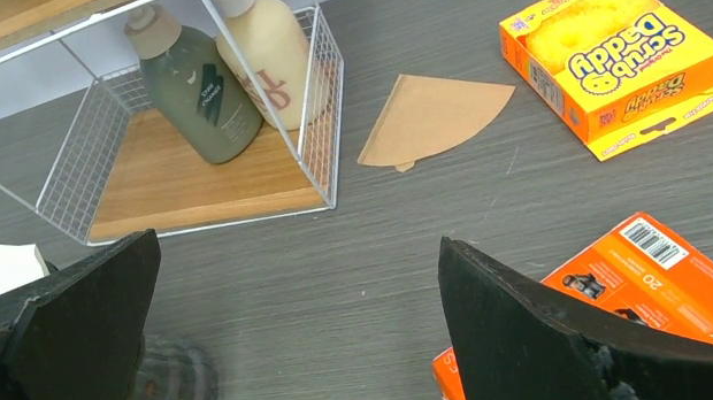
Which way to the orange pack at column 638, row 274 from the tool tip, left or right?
right
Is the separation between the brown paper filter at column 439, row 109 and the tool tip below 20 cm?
no
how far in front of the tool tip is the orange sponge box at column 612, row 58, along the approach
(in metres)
0.24 m
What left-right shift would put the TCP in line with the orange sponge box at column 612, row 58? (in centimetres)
right 24 cm
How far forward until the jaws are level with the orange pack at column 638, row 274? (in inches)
3 in
